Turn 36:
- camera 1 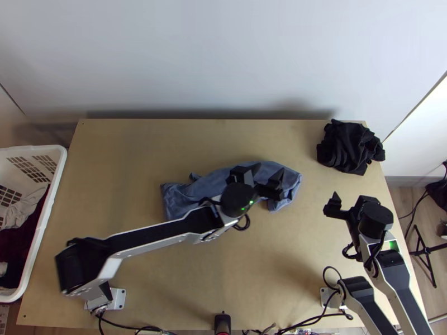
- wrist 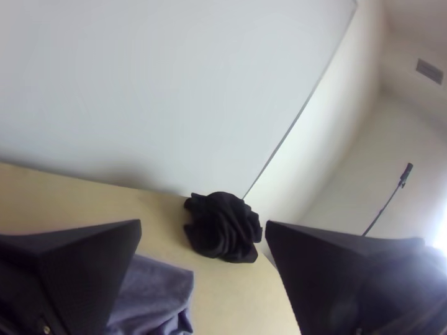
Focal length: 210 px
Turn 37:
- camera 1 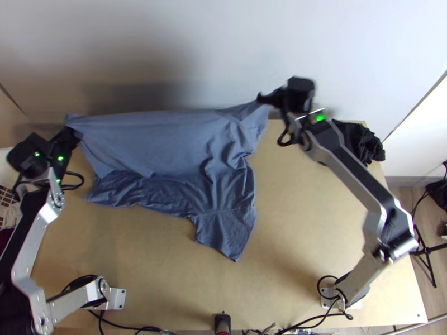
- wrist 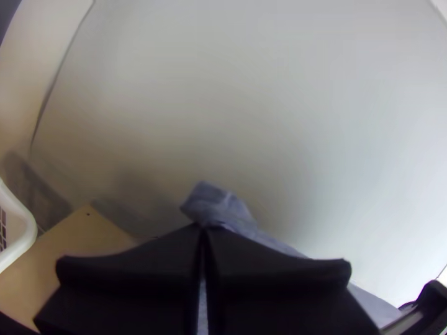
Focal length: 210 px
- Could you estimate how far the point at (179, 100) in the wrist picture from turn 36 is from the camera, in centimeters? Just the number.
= 58.4
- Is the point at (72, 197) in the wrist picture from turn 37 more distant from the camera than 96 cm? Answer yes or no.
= no
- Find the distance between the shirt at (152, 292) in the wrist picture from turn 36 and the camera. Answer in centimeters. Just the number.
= 23.9
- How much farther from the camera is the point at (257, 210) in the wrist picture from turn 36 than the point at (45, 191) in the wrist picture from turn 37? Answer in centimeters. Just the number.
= 69.5
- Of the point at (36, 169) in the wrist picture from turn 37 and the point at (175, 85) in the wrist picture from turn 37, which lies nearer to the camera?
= point at (175, 85) in the wrist picture from turn 37
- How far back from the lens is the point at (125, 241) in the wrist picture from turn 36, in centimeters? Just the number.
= 8.2
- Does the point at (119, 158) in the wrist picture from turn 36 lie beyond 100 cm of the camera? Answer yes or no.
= no
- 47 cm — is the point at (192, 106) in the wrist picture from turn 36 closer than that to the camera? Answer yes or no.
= no
